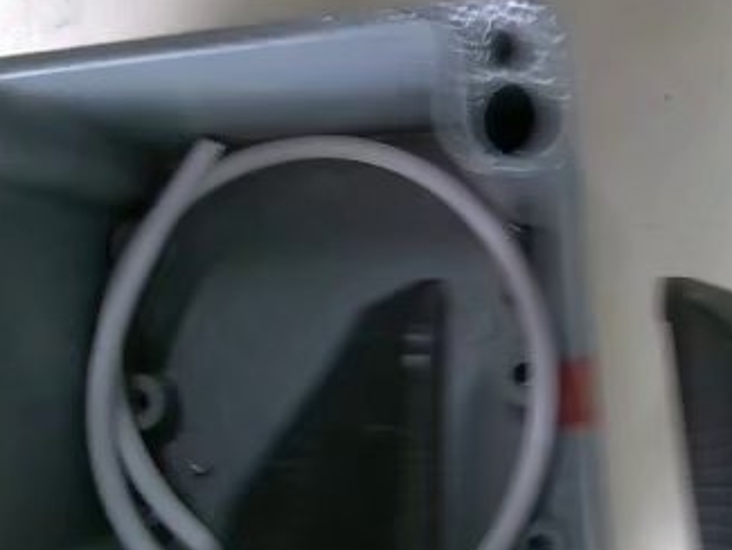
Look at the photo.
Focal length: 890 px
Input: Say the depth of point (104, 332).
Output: 12 cm or so.
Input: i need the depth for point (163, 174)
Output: Roughly 12 cm from the viewpoint.
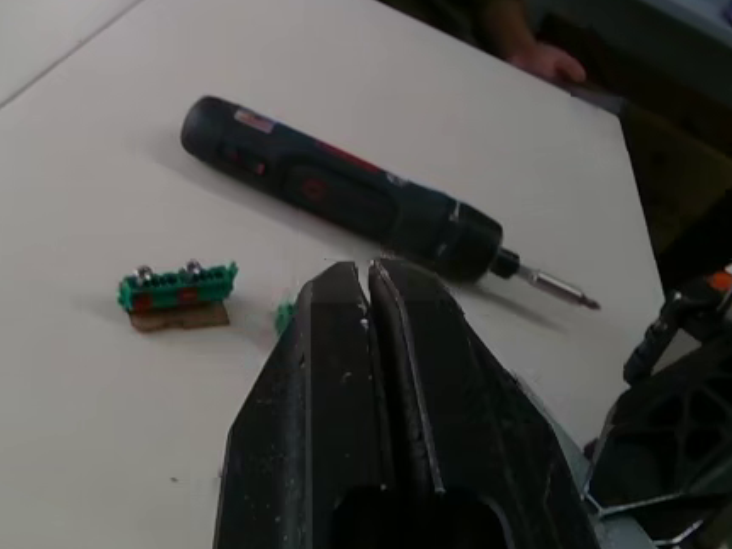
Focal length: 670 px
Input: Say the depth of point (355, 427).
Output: 6 cm or so.
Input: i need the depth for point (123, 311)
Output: Roughly 26 cm from the viewpoint.
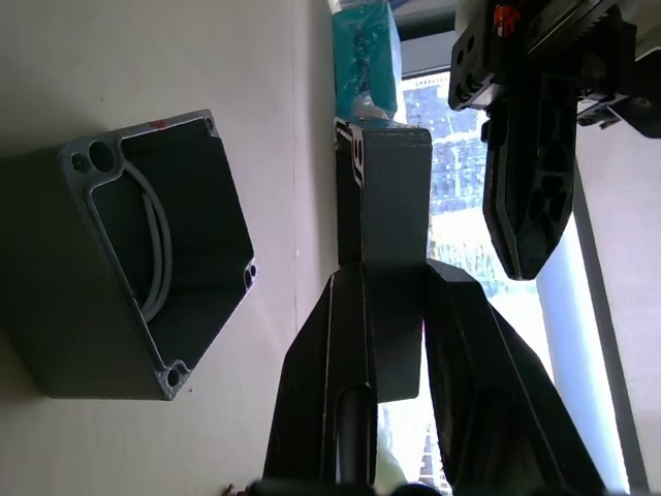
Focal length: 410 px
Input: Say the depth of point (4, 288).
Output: 11 cm or so.
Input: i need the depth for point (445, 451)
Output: Roughly 7 cm from the viewpoint.
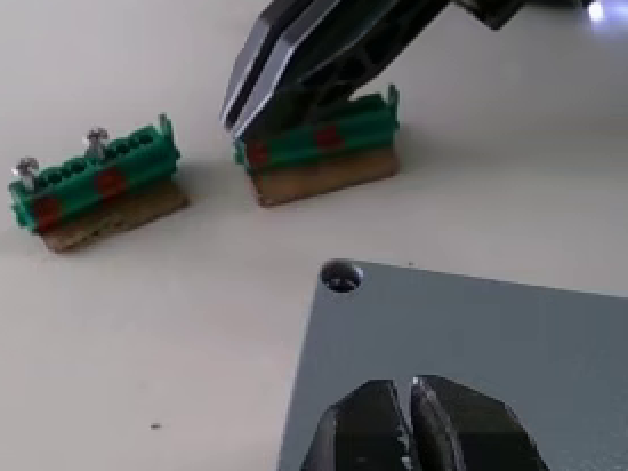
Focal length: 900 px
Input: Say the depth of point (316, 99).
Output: 26 cm or so.
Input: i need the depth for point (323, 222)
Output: Roughly 26 cm from the viewpoint.
